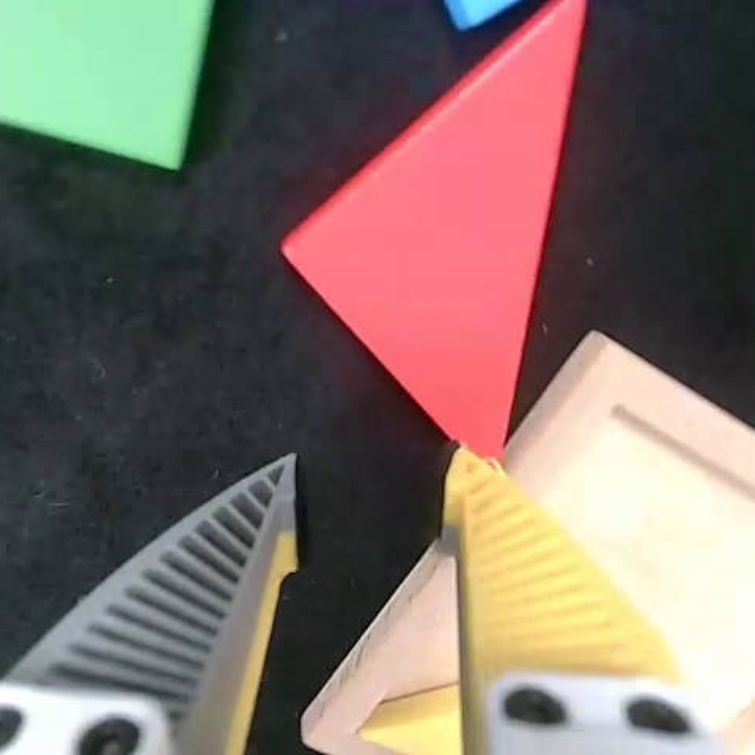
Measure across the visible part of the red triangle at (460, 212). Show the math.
Actual span ≈ 4.4 cm
Edge pixels: (339, 189), (544, 229)
Apparent span = √((544 - 339)² + (229 - 189)²) = 209 px
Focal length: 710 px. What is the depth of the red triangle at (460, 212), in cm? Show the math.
Depth = focal length × actual span / apparent span = 710 × 4.4 / 209 = 14.9 cm
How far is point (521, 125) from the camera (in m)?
0.14
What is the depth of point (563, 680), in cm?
7.7
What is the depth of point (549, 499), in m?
0.17
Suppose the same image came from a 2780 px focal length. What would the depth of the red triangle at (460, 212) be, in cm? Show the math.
Depth = focal length × actual span / apparent span = 2780 × 4.4 / 209 = 58.5 cm
